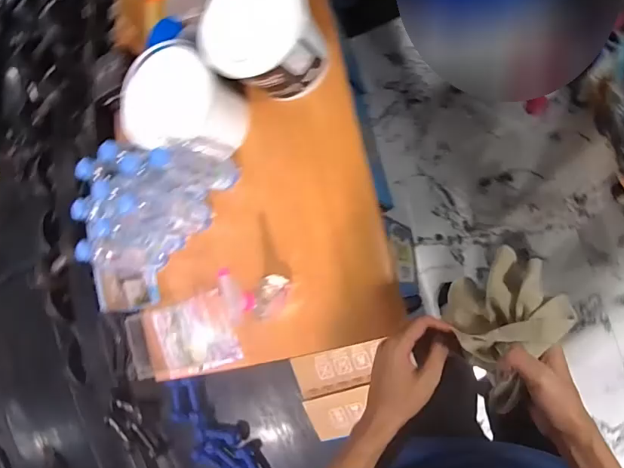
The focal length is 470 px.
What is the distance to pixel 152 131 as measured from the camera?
78.6 centimetres

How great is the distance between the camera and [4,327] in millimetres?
2527

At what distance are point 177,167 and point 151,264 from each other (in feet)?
0.877

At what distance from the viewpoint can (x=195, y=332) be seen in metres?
0.972

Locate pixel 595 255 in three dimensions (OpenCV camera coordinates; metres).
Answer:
(0.957, 0.083, 1.381)

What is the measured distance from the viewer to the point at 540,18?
53.90 inches

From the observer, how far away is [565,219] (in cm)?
144.5

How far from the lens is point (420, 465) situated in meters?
0.559

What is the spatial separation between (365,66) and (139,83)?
1111 millimetres

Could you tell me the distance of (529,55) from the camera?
4.733 feet

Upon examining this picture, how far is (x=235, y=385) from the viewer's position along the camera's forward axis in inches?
75.12

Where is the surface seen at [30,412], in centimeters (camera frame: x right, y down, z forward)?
(-196.3, 117.7, 255.3)

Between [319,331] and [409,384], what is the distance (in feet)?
1.339

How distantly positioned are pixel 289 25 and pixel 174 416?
180.7cm

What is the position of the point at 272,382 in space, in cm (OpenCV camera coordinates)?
(-18.5, 61.2, 187.9)

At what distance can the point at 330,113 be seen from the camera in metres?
0.888
